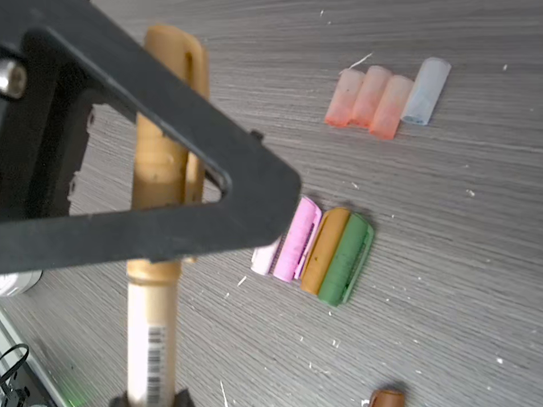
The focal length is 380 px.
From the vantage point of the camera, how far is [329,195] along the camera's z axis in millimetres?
301

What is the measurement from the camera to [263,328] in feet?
0.98

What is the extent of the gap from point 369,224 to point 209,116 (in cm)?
21.6

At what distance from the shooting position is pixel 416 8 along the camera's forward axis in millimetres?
302

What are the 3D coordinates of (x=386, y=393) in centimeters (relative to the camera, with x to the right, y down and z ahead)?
(5.9, 10.0, 24.7)

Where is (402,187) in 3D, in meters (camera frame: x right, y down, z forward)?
(0.076, -0.010, 0.281)

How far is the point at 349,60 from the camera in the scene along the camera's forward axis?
0.32 meters

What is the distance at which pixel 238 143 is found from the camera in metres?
0.08

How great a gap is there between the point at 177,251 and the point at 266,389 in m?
0.24

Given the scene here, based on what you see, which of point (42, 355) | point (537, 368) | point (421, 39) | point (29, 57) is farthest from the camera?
point (42, 355)

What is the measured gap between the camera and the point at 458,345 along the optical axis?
25.1 cm

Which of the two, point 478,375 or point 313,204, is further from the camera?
point 313,204

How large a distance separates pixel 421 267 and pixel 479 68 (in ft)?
0.38

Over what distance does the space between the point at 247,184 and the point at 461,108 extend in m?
0.23

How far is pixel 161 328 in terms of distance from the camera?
0.08 metres

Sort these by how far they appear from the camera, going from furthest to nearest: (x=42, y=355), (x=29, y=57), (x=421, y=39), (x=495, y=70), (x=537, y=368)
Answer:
(x=42, y=355)
(x=421, y=39)
(x=495, y=70)
(x=537, y=368)
(x=29, y=57)

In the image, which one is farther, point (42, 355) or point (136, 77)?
point (42, 355)

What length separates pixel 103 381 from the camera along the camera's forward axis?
359mm

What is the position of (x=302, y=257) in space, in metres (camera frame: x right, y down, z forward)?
(0.018, 0.036, 0.292)

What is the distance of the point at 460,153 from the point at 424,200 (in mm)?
32

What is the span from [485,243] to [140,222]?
22.9cm

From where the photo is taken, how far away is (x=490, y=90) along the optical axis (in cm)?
27.3

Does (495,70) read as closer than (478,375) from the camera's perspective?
No
